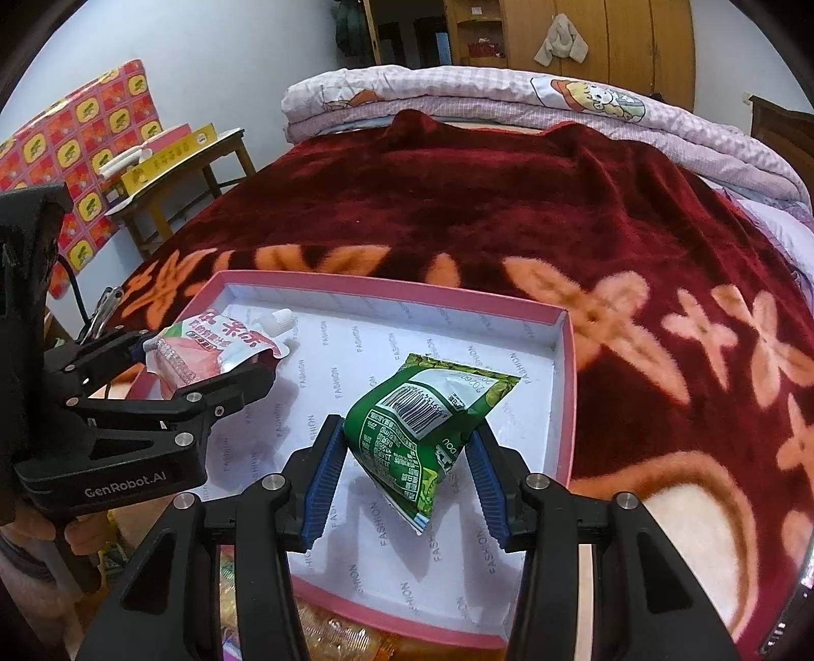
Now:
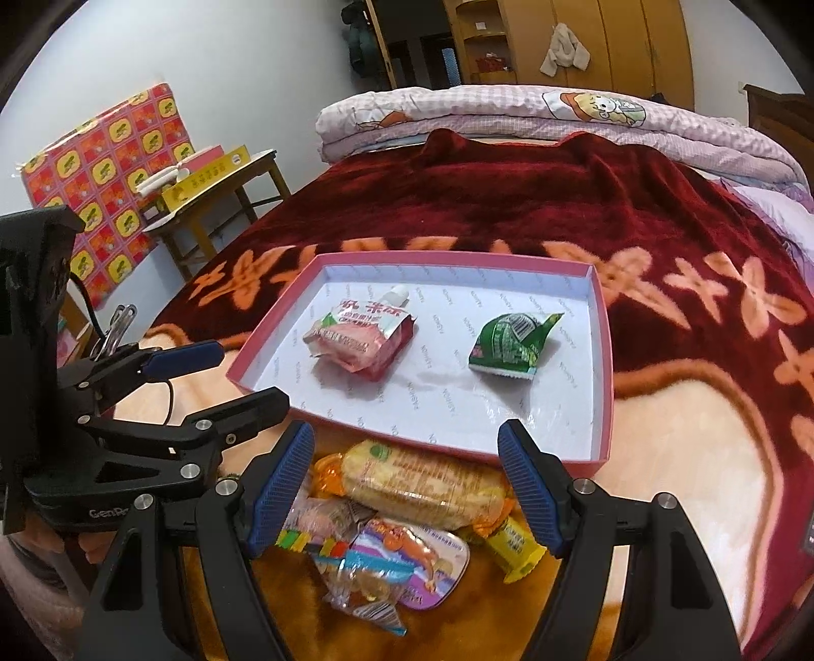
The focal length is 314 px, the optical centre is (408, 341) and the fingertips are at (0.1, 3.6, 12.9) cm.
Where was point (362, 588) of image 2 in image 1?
out of view
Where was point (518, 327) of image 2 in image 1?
[416, 416]
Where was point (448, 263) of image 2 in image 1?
[362, 292]
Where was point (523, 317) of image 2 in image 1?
[431, 396]
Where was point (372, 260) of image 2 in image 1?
[275, 281]
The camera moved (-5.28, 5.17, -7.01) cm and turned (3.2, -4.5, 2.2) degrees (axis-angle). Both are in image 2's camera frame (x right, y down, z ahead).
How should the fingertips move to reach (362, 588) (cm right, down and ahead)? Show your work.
In image 1: out of view, so can't triangulate
Depth by eye ~ 10.8 cm
Right of the camera ~ -2.1 cm
Down from the camera ~ 11.1 cm
Offset = (right, down, depth) - fingertips = (-2.1, 11.1, 10.8) - (0.1, 3.6, 12.9) = (-2.2, 7.5, -2.1) cm
Between the fingers? no
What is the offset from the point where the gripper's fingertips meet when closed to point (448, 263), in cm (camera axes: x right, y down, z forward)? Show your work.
In image 1: (362, 292)
Lens distortion: small
Corrected for the turn = (362, 292) rotated by (-3.2, 4.5, -2.2) degrees = (386, 311)
Disparity in x = 386 - 448 = -62 px
Pixels from centre = 386 - 408 = -22 px
Depth = (focal length * move right - pixels from centre * move ahead) / disparity = (314 * (-5.28) - (-22) * (-7.01)) / (-62) = (-1657.92 - 154.22) / (-62) = -1812.14 / (-62) = 29.2 cm
Right of the camera ~ 3.9 cm
Down from the camera ~ -7.5 cm
Offset = (right, down, depth) - fingertips = (3.9, -7.5, 29.2) - (0.1, 3.6, 12.9) = (3.8, -11.1, 16.3) cm
Between the fingers? no
